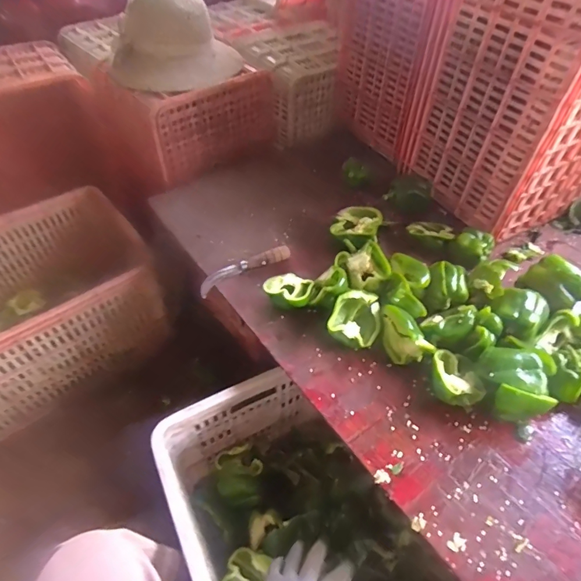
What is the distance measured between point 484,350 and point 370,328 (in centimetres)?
17.4

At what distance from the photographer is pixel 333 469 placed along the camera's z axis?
795 mm

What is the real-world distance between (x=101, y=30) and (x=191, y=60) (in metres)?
1.22

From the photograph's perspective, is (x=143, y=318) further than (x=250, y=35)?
No

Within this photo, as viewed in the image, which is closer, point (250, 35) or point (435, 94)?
point (435, 94)

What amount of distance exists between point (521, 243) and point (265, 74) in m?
0.86

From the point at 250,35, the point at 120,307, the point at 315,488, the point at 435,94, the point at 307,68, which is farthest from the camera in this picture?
the point at 250,35

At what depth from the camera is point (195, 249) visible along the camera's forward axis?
85.8cm

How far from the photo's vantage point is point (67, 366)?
1.13m

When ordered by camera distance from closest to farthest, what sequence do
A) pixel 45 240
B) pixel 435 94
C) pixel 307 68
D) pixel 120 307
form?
1. pixel 435 94
2. pixel 120 307
3. pixel 307 68
4. pixel 45 240

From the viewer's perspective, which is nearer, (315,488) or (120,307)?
(315,488)

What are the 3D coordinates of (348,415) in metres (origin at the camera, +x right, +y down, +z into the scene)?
(0.086, 0.185, 0.598)

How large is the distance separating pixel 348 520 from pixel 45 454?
972mm

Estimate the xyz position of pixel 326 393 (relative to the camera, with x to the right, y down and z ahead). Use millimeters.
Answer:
(55, 158, 618)

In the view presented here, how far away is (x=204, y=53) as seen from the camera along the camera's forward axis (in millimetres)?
1227

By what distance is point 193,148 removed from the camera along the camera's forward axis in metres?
1.32

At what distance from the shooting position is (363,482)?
751 mm

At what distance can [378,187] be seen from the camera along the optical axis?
3.530ft

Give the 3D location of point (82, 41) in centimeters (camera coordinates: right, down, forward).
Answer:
(-109.8, -131.6, 213.5)

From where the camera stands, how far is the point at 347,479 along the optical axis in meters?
0.76

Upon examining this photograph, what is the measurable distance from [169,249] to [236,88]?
52.6cm

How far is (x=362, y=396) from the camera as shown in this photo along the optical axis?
618mm

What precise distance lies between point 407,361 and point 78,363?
37.35 inches
